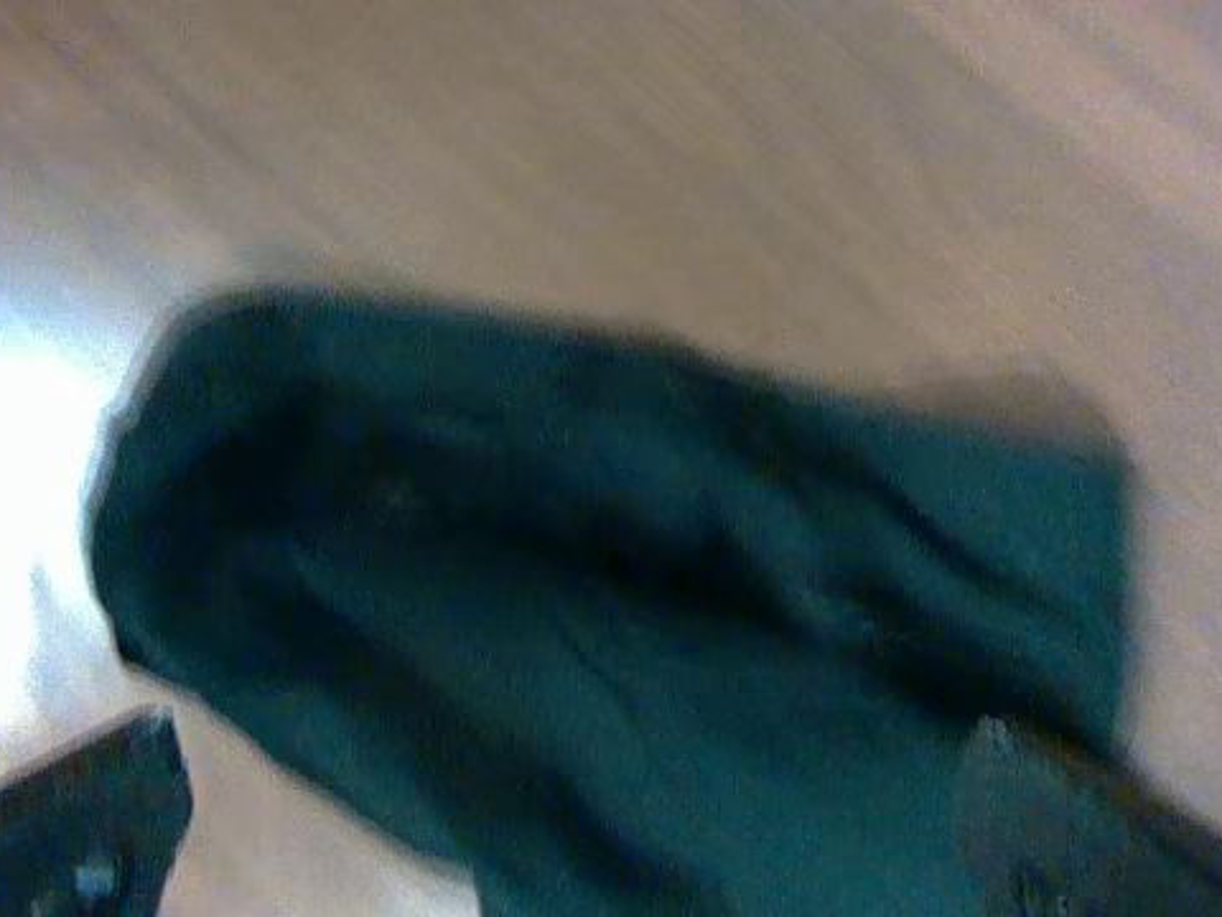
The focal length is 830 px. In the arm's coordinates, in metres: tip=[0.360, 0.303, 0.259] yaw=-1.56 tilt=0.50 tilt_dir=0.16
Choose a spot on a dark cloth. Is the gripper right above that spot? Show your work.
Dark cloth: pixel (614, 597)
Spot straight below the gripper: (622, 577)
Error right in the picture ~ -0.003 m
Error up in the picture ~ -0.008 m
Picture right, in the arm's axes = (cos(yaw), sin(yaw)) = (cos(-1.56), sin(-1.56)) = (0.011, -1.000)
Picture up, in the arm's axes = (-sin(yaw), cos(yaw)) = (1.000, 0.011)
Move = error right * picture right + error up * picture up = -0.003 * (0.011, -1.000) + (-0.008) * (1.000, 0.011) = (-0.008, 0.003) m
Goal = tip + move = (0.360, 0.303) + (-0.008, 0.003) = (0.352, 0.306) m
Distance to move = sqrt((-0.008)**2 + 0.003**2) = 0.009 m
Lined up (within 0.02 m)? 0.009 < 0.02, so yes
